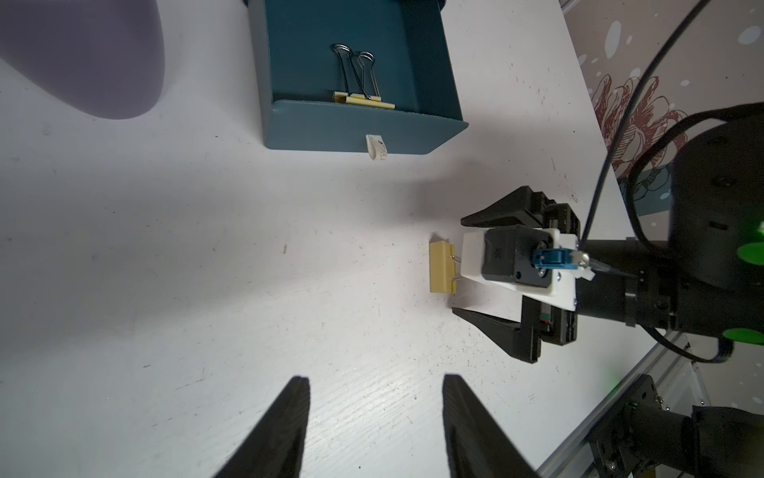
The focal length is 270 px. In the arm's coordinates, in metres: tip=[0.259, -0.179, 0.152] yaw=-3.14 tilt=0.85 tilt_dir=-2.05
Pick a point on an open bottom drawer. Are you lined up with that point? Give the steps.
Open bottom drawer: at (352, 127)
Going straight down, the gripper lands at: (295, 343)
Gap right in the image ≈ 0.024 m
Gap up in the image ≈ 0.164 m
Image right, in the arm's axes = (cos(yaw), sin(yaw)) = (cos(-3.14), sin(-3.14)) = (-1.000, -0.002)
Image up, in the arm's axes = (-sin(yaw), cos(yaw)) = (0.002, -1.000)
Move = gap right × image right + gap up × image up = 0.024 × (-1.000, -0.002) + 0.164 × (0.002, -1.000) = (-0.024, -0.164) m
Target = tip + move = (0.259, -0.179) + (-0.024, -0.164) = (0.235, -0.343) m
Length of the move = √((-0.024)² + (-0.164)²) = 0.166 m
Lined up (within 0.02 m)? 0.166 ≥ 0.02, so no
